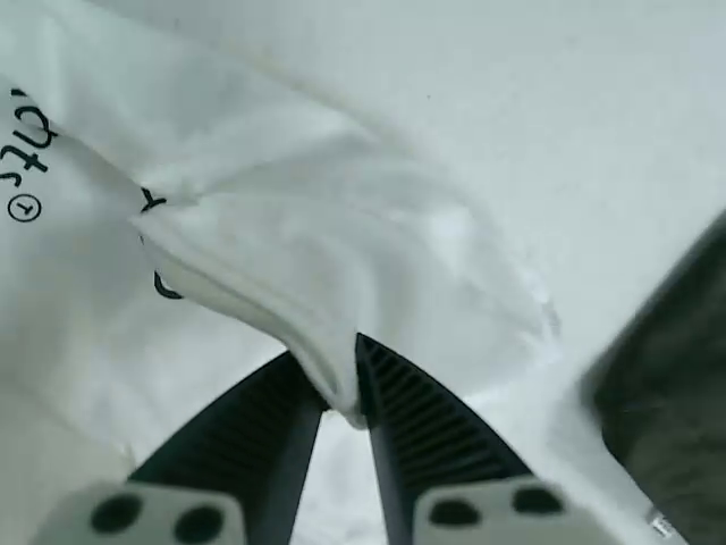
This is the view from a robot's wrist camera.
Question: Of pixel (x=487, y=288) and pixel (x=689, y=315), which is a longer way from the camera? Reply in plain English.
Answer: Seen from the camera, of pixel (x=487, y=288) and pixel (x=689, y=315) the further one is pixel (x=689, y=315).

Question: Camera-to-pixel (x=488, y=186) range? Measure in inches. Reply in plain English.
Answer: In this image, the depth of pixel (x=488, y=186) is roughly 10.4 in.

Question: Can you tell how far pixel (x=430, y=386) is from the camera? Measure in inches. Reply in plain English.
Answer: From the lens, pixel (x=430, y=386) is about 3.5 in away.

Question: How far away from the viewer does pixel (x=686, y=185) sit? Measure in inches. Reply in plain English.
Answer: From where the picture was taken, pixel (x=686, y=185) is about 11.3 in away.

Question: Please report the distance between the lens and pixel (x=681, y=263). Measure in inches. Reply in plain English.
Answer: Looking through the camera, pixel (x=681, y=263) is about 11.1 in away.

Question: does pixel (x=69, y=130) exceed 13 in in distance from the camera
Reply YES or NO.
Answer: NO

